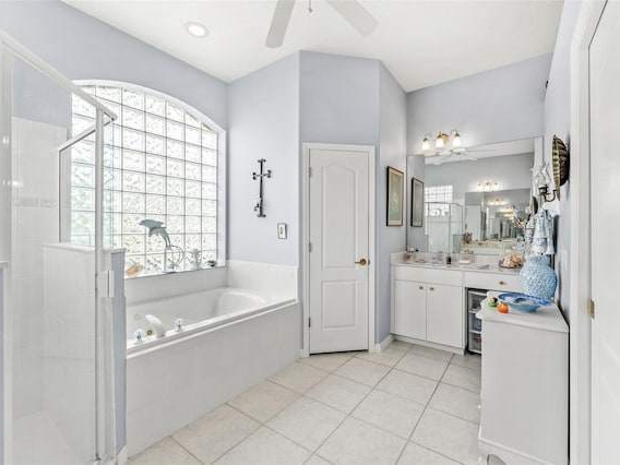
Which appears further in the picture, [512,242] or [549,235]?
[512,242]

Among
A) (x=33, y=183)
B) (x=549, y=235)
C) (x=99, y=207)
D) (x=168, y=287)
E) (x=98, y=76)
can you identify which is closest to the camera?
(x=33, y=183)

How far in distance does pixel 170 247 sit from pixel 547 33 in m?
4.01

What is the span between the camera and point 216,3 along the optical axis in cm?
231

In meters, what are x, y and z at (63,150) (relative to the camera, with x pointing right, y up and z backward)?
(-1.10, 0.37, -1.37)

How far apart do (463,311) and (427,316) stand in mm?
353

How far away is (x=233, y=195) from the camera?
3505 mm

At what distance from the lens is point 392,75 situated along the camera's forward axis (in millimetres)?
3273

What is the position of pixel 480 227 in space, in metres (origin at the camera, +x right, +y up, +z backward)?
(1.83, 0.05, -3.11)

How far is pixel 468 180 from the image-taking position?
3.20 meters

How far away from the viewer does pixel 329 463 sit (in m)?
1.58

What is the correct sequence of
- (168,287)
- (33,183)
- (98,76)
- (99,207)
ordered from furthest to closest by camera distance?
(168,287) > (98,76) > (99,207) > (33,183)

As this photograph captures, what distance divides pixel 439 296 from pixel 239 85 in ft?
10.5

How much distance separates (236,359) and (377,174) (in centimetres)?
213

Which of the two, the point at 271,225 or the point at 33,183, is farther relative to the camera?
the point at 271,225

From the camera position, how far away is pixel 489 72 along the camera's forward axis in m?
3.11

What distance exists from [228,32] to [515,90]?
2862 millimetres

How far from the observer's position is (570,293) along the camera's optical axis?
1.37 m

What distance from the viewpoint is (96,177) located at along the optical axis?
1.47 metres

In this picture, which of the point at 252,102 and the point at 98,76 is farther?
the point at 252,102

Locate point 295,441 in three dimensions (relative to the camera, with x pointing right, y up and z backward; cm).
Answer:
(-8, -122, -174)

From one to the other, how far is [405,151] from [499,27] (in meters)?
1.42

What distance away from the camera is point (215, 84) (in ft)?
11.3
